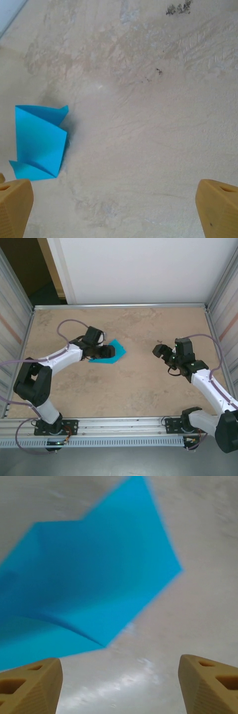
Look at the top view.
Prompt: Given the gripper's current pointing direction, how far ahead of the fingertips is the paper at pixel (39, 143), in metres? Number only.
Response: 0.195

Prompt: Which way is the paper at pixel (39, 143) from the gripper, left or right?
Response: left

